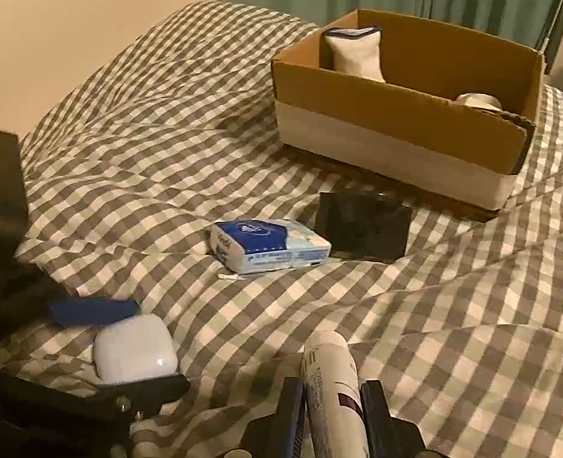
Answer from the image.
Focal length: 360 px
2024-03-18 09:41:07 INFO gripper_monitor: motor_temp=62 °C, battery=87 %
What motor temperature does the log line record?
The log line records a motor temperature of 62 °C.
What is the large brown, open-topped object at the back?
a cardboard box
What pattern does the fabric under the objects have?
It has a checked pattern of light and dark squares.
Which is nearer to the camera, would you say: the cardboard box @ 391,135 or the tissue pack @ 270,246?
The tissue pack.
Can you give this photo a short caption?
Robot grippers over a bed with small items
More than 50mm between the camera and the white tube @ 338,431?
Yep.
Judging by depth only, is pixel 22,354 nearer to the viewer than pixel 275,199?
Yep.
